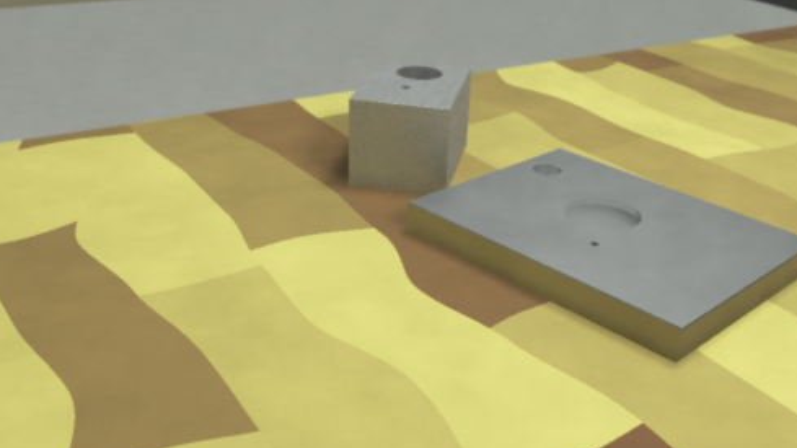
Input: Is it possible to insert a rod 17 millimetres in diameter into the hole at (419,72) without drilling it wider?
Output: yes
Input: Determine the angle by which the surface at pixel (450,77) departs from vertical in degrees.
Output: 89°
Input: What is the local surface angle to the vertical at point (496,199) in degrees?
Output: 90°
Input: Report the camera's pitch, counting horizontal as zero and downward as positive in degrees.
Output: 25°
